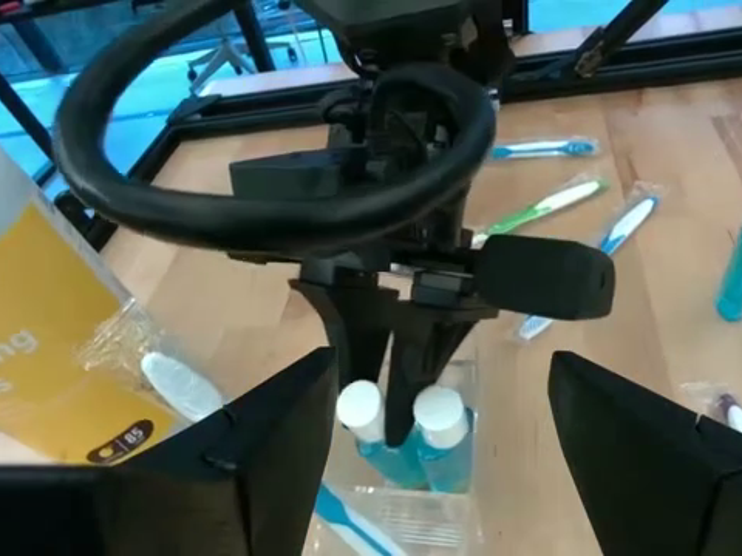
The approach depth from the fingertips to the small blue bottle located at <444, 417> is about 0.091 m.
The horizontal and vertical correction to target the small blue bottle located at <444, 417> is 0.011 m right and 0.076 m down.
